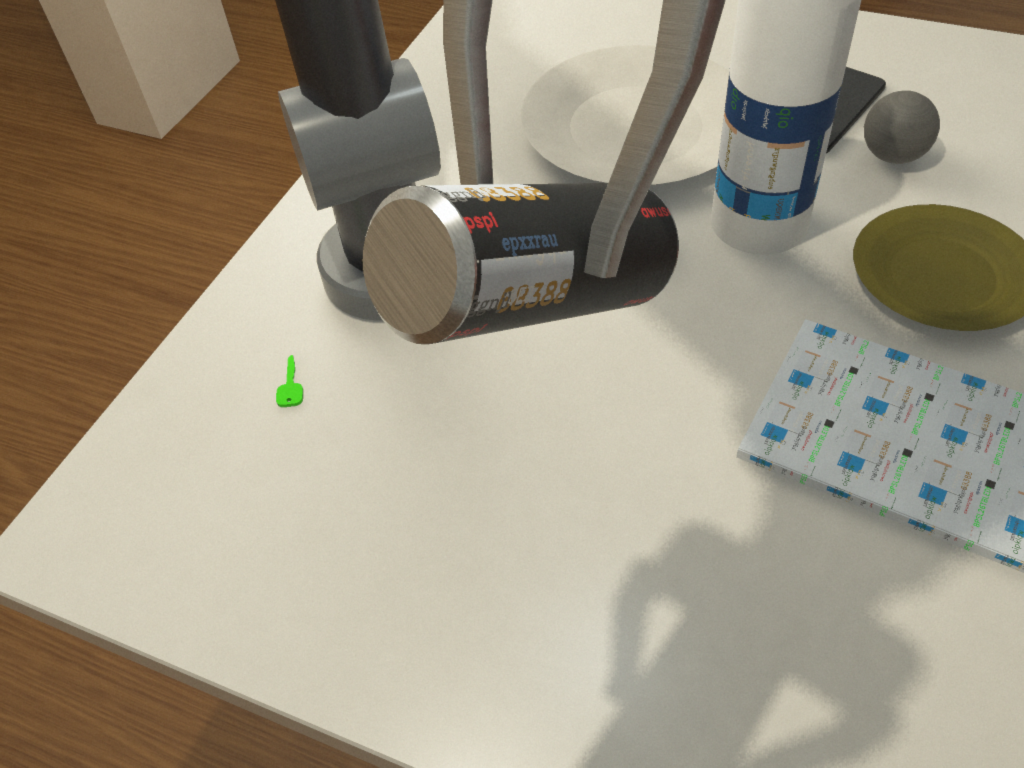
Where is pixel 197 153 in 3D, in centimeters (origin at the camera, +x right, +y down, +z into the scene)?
(-70.8, -51.9, 218.8)

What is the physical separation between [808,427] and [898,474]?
7.1 cm

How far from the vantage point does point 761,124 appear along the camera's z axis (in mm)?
765

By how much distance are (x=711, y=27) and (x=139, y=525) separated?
1.904 ft

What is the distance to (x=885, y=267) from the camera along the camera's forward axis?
2.744 ft

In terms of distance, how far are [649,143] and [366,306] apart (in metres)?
0.53

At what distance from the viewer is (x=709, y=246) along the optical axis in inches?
34.47

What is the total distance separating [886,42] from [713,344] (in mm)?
489

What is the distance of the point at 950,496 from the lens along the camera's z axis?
26.99 inches

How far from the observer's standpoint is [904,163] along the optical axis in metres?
0.92

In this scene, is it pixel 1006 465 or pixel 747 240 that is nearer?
pixel 1006 465

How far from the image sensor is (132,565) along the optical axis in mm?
704

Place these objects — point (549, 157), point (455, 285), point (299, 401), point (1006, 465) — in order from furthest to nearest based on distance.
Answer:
point (549, 157) > point (299, 401) > point (1006, 465) > point (455, 285)

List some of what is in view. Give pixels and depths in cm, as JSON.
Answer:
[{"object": "ball", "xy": [901, 127], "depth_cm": 88.2}, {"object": "key", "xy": [289, 388], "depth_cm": 79.6}]

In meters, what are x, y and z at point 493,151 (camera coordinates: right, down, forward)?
(-0.019, -0.235, 0.981)

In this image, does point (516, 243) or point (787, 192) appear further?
point (787, 192)

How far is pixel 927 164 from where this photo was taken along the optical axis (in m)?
0.93

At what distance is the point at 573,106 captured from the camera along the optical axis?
101.2cm
